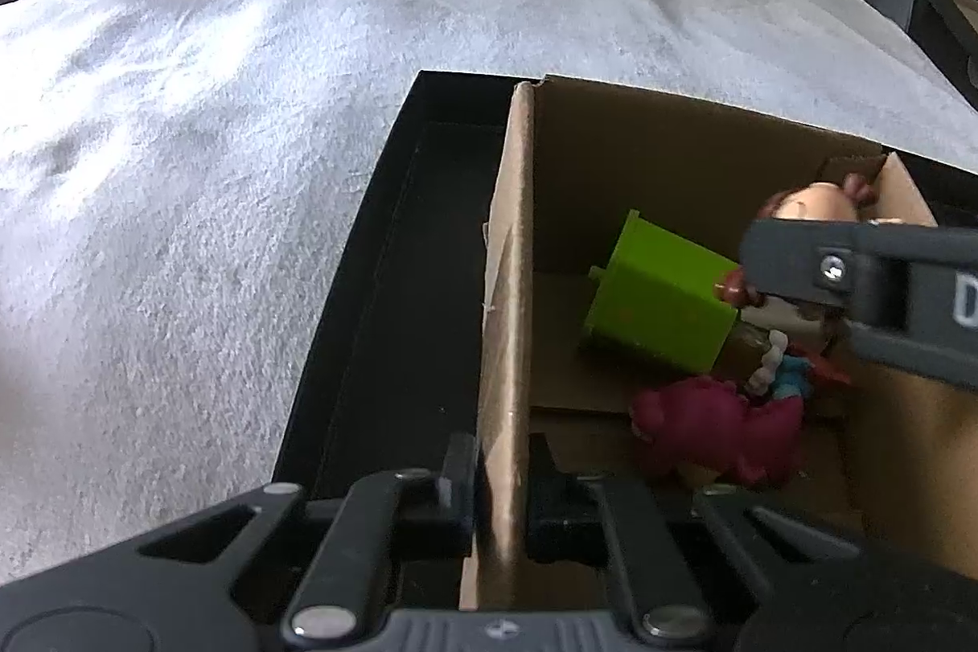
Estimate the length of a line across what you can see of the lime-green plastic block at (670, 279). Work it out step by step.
True size ≈ 4.0 cm
Edge pixels: (634, 350), (691, 241)
Size in pixels = √((691 − 634)² + (350 − 241)²) = 123 px
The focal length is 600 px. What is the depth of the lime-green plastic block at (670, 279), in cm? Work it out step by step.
Depth = focal length × true size / size in pixels = 600 × 4.0 / 123 = 19.5 cm
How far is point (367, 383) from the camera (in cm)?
20.5
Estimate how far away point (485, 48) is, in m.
0.40
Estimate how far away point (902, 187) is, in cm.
17.0
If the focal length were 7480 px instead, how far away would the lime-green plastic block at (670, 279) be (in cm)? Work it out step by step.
Depth = focal length × true size / size in pixels = 7480 × 4.0 / 123 = 243.3 cm
